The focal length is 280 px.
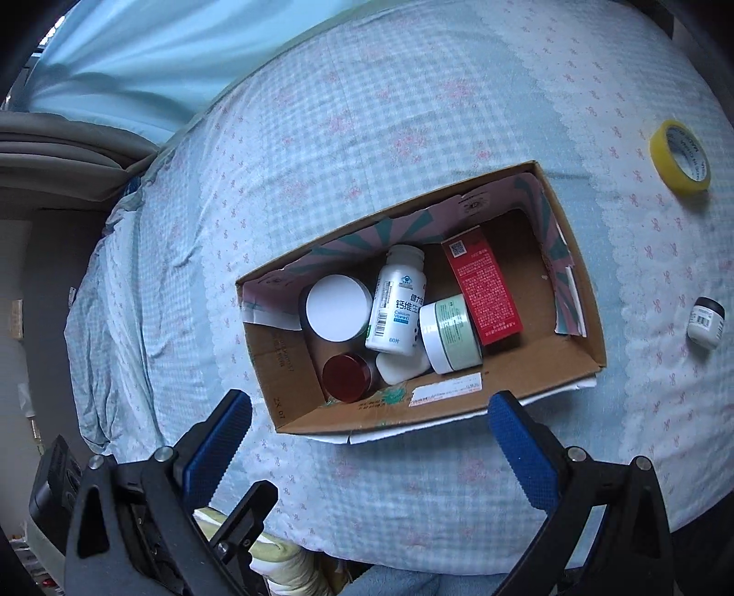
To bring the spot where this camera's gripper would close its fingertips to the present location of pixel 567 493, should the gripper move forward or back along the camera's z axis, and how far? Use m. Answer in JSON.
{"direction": "back", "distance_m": 0.081}

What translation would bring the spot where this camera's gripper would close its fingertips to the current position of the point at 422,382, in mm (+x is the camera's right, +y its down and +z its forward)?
(53, 31, 136)

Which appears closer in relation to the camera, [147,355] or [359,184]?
[359,184]

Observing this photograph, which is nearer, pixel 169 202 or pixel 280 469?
pixel 280 469

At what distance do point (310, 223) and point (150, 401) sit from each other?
2.233ft

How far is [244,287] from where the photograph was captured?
28.1cm

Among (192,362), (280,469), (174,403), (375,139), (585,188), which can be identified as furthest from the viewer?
(174,403)

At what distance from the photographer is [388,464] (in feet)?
1.034

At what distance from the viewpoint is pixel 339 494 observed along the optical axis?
0.347 m

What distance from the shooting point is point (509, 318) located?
223 millimetres

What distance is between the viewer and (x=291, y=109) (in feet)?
1.164

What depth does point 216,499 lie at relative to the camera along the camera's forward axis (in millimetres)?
495

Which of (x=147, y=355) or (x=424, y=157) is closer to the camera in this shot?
(x=424, y=157)

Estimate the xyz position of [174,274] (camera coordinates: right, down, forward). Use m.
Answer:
(-0.417, -0.083, 0.498)

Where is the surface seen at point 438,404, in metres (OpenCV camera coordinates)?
(0.057, 0.073, 0.212)

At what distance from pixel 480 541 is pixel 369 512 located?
0.541 feet

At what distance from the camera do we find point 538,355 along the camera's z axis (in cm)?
20.8

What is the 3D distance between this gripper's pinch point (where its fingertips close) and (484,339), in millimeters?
147

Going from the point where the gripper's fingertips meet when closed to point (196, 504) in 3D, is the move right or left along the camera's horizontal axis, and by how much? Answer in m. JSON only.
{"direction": "left", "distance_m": 0.053}

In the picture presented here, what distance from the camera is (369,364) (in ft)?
0.993

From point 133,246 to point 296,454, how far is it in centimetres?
72.9

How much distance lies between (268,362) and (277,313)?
0.195 feet

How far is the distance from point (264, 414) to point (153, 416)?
480 mm

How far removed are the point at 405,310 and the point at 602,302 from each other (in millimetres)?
213

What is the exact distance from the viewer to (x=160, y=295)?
1.756ft

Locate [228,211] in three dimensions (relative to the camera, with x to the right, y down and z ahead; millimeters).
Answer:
(-237, -174, 414)

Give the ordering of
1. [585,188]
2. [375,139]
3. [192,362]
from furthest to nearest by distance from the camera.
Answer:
[192,362]
[375,139]
[585,188]
